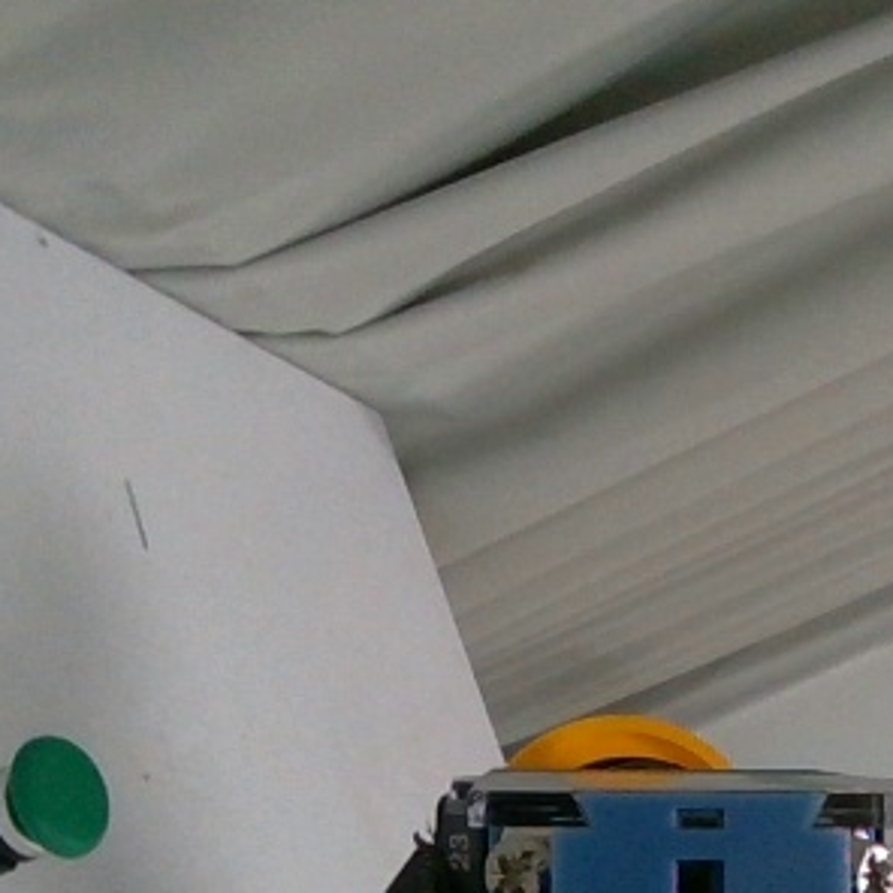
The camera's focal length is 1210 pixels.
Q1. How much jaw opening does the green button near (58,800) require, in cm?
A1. 3.0 centimetres

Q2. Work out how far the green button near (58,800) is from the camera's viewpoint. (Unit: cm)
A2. 35.7 centimetres

